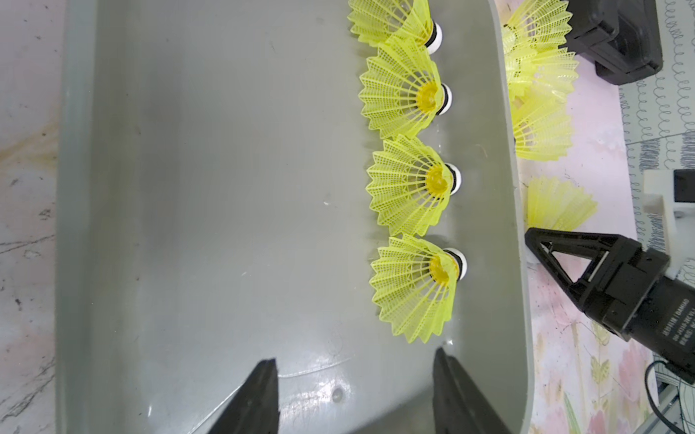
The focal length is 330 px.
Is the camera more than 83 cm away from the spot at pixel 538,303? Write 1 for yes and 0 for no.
0
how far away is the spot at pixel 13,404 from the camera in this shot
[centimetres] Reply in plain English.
The camera's distance to the spot at pixel 13,404 comes out to 14.8 cm.
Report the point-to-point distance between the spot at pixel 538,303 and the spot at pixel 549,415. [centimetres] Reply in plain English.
The distance from the spot at pixel 538,303 to the spot at pixel 549,415 is 10.7 cm.
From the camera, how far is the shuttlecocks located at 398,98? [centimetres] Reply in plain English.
The estimated depth of the shuttlecocks located at 398,98 from the camera is 25.6 cm.
